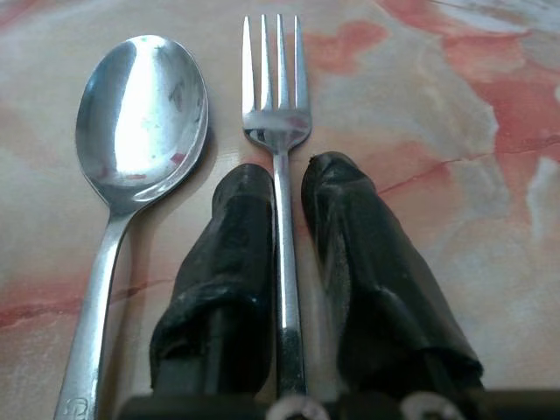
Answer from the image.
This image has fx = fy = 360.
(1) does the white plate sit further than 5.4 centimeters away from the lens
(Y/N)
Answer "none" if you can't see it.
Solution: none
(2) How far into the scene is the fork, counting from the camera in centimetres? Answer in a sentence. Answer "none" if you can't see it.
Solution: It's 12.5 centimeters away.
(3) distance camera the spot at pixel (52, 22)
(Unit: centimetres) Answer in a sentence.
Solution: The spot at pixel (52, 22) sits about 16.7 centimeters away.
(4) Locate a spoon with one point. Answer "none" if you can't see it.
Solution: (139, 115)
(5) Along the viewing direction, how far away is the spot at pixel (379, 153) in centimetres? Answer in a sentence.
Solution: It's roughly 11.9 centimeters from the lens.
